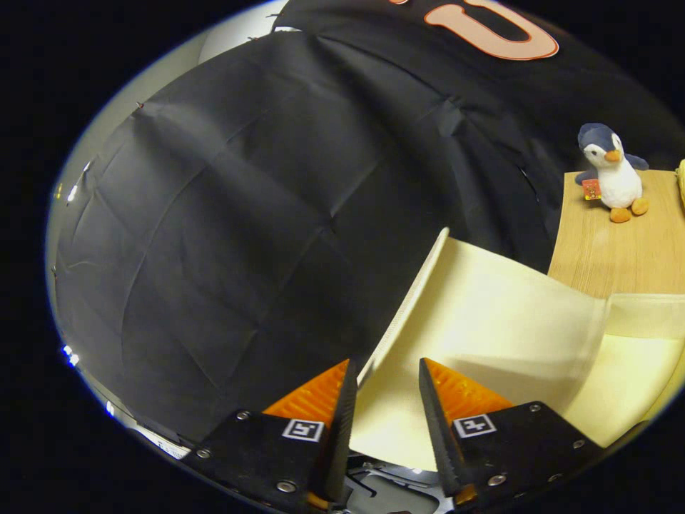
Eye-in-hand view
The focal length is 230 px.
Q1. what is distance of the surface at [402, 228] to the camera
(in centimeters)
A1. around 60.0 cm

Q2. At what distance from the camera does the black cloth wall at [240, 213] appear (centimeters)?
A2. around 49.3 cm

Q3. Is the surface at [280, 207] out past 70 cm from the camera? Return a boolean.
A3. false

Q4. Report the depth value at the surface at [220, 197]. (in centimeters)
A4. around 47.7 cm

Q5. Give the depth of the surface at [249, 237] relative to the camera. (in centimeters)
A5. around 50.1 cm

